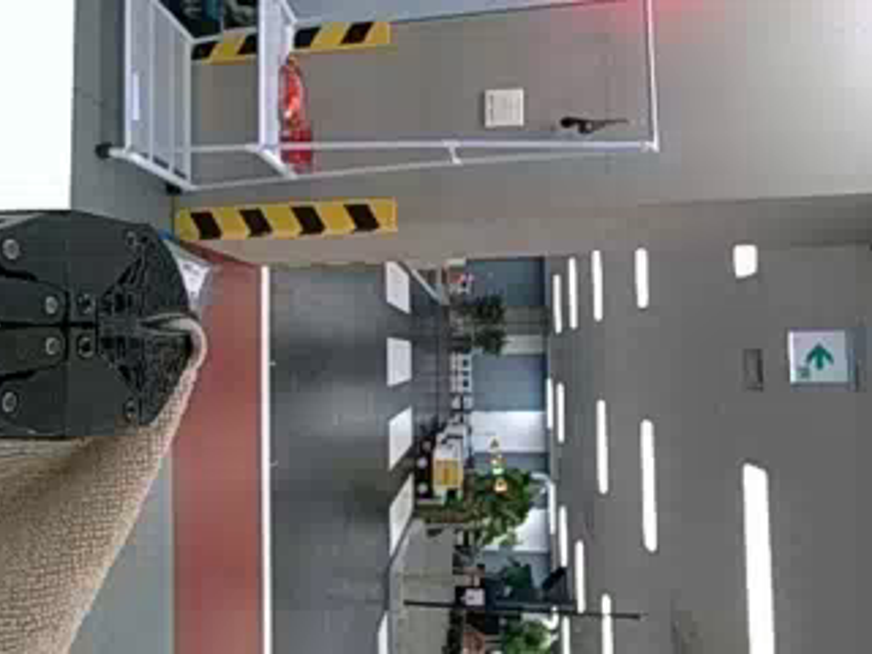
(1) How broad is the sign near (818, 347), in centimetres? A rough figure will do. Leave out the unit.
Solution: 24
